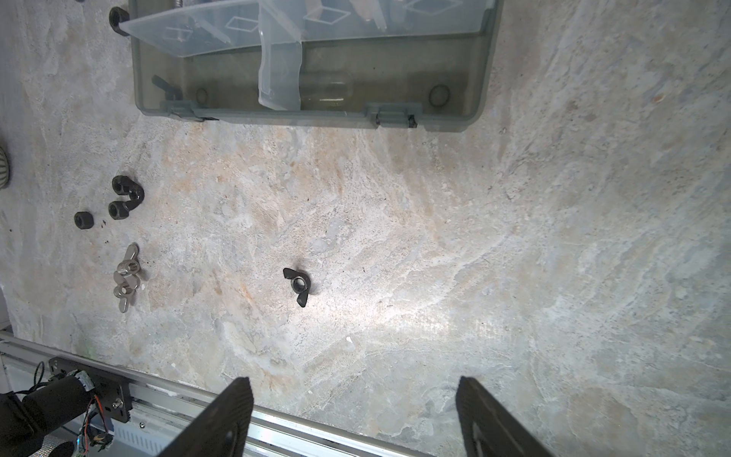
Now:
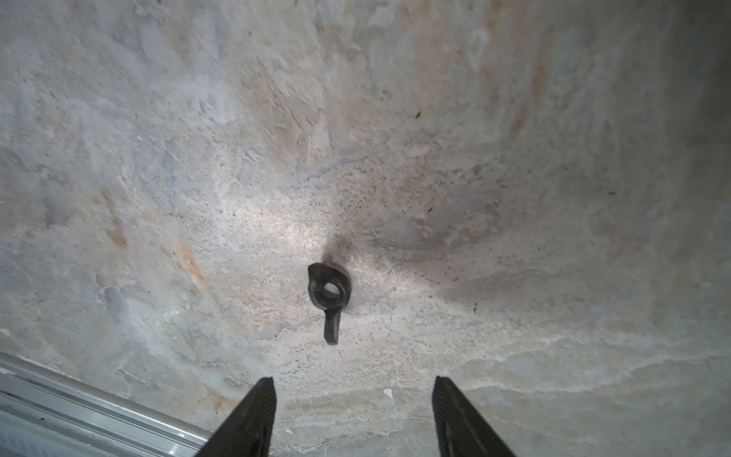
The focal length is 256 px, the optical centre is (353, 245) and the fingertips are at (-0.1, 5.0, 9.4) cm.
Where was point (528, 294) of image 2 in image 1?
[381, 254]
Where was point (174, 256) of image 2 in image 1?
[239, 291]
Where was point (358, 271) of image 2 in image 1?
[310, 270]
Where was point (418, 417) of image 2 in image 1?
[371, 353]
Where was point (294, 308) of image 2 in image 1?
[291, 300]
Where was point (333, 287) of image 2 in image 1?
[300, 281]
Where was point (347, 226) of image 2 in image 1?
[299, 251]
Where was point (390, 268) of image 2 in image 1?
[321, 263]
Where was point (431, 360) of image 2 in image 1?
[359, 308]
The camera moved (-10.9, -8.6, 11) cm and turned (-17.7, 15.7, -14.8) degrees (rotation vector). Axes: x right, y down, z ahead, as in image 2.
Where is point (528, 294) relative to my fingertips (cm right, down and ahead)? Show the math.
Same point in image 1: (381, 254)
Lens distortion: small
Corrected for the turn = (381, 254) rotated by (17.7, -15.7, 14.8) degrees = (318, 171)
Shift in x = 318 - 528 = -210 px
Pixels from centre = 318 - 353 = -35 px
Depth = (focal length · move right - pixels from centre · move ahead) / shift = (256 · (-10.9) - (-35) · 11) / (-210) = (-2790.4 - (-385)) / (-210) = -2405.4 / (-210) = 11.5 cm
Right of the camera ≈ 7.9 cm
Down from the camera ≈ 2.0 cm
From the fingertips = (right, down, depth) - fingertips = (7.9, 2.0, 11.5) - (-0.1, 5.0, 9.4) = (8.0, -3.0, 2.1) cm
Between the fingers? no
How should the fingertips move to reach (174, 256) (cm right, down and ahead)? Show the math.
Same point in image 1: (239, 291)
Lens distortion: small
Corrected for the turn = (239, 291) rotated by (17.7, -15.7, 14.8) degrees = (140, 165)
Shift in y = 165 - 256 = -91 px
Pixels from centre = 165 - 245 = -80 px
Depth = (focal length · move down - pixels from centre · move ahead) / shift = (256 · (-8.6) - (-80) · 11) / (-91) = (-2201.6 - (-880)) / (-91) = -1321.6 / (-91) = 14.5 cm
Right of the camera = (x - centre x) · depth / focal length = (174 - 353) · 14.5 / 256 = -10.1 cm
Down from the camera = (y - centre y) · depth / focal length = (256 - 245) · 14.5 / 256 = 0.6 cm
From the fingertips = (right, down, depth) - fingertips = (-10.1, 0.6, 14.5) - (-0.1, 5.0, 9.4) = (-10.0, -4.4, 5.1) cm
Between the fingers? no
